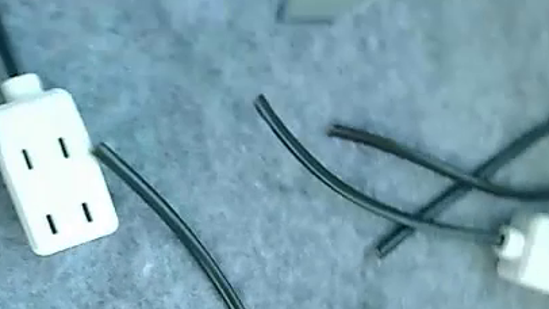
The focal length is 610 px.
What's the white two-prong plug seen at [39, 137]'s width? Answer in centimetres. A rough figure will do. My estimate is 3 centimetres.
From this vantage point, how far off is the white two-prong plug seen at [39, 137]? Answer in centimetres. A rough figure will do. Maybe 19 centimetres.
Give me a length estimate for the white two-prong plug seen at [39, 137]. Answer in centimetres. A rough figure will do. Roughly 6 centimetres at its longest.
